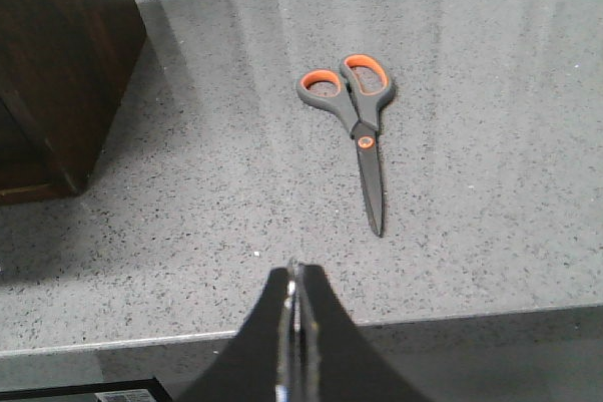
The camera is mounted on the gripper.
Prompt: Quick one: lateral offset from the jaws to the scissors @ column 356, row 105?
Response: 2.0in right

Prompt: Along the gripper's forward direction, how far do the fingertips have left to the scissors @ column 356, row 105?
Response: 11.2in

